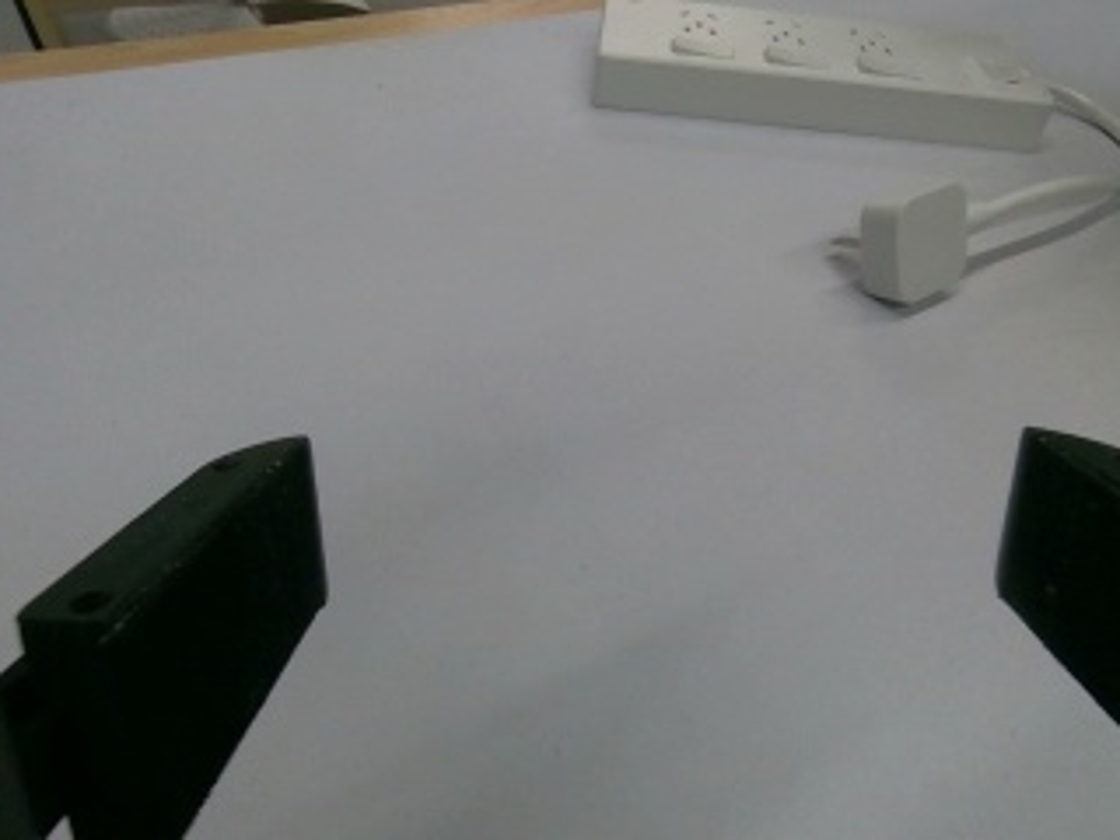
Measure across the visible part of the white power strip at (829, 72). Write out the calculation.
Physical size ≈ 21.0 cm
Edges: (598, 48), (1047, 96)
Apparent size = √((1047 - 598)² + (96 - 48)²) = 452 px
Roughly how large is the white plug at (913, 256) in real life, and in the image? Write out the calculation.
Physical size ≈ 3.5 cm
Edges: (913, 197), (913, 302)
Apparent size = 302 - 197 = 105 px
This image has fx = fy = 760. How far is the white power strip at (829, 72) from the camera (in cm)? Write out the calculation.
Depth = focal length · physical size / apparent size = 760 · 21.0 / 452 = 35.3 cm
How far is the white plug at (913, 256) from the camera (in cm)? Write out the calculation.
Depth = focal length · physical size / apparent size = 760 · 3.5 / 105 = 25.3 cm
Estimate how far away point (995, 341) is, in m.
0.26
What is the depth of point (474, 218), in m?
0.29
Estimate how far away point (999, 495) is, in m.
0.21
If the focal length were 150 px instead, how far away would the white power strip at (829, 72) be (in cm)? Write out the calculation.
Depth = focal length · physical size / apparent size = 150 · 21.0 / 452 = 7.0 cm
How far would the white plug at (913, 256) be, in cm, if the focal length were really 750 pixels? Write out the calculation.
Depth = focal length · physical size / apparent size = 750 · 3.5 / 105 = 25.0 cm
